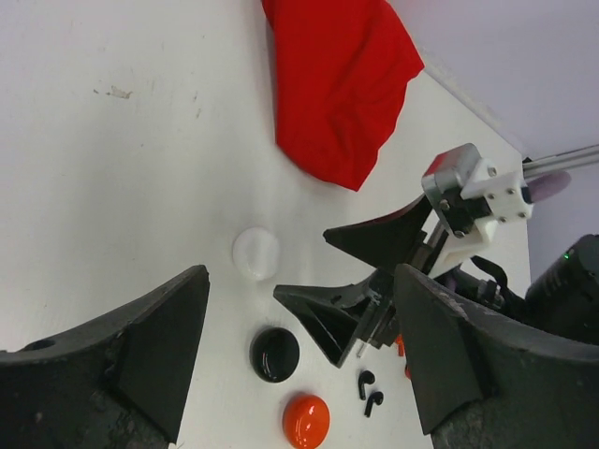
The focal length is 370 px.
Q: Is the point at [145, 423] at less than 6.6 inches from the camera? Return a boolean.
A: True
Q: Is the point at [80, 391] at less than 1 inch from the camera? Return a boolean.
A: False
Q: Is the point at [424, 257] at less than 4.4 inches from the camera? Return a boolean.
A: False
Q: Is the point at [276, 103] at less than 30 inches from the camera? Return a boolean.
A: True
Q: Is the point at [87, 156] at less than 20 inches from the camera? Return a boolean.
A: True
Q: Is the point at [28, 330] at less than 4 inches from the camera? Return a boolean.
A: False
